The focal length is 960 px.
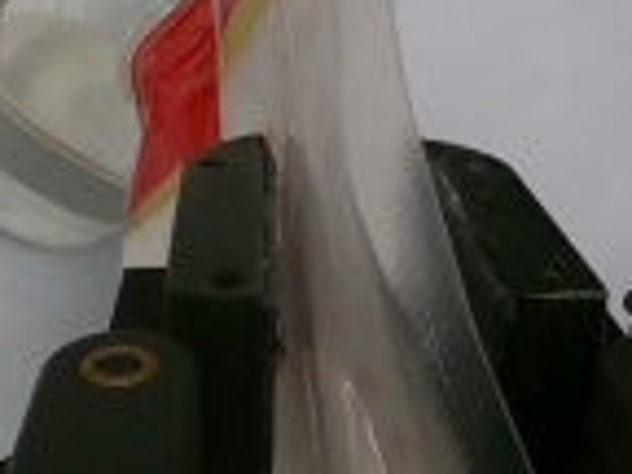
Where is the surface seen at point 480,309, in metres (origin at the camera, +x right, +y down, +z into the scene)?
(0.014, 0.006, 0.086)

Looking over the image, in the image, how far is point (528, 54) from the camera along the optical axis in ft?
1.381

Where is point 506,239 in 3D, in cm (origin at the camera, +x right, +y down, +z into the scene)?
(1.7, 0.0, 8.9)

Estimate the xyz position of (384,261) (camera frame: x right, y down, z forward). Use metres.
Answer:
(0.006, 0.002, 0.086)

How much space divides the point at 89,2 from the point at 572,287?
0.200m

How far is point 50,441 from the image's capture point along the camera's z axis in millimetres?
66

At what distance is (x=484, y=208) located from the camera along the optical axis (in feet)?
0.309

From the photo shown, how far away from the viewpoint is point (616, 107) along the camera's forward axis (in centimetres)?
44.2

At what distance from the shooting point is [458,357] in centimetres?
8.3

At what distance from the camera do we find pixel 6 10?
0.226 metres

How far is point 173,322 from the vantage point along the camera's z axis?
82mm

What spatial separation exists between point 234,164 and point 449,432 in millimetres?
42

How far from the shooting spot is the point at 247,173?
0.106 metres

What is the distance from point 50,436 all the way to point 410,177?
4.0cm

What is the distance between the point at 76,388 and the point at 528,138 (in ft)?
1.193

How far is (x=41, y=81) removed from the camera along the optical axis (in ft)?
0.772
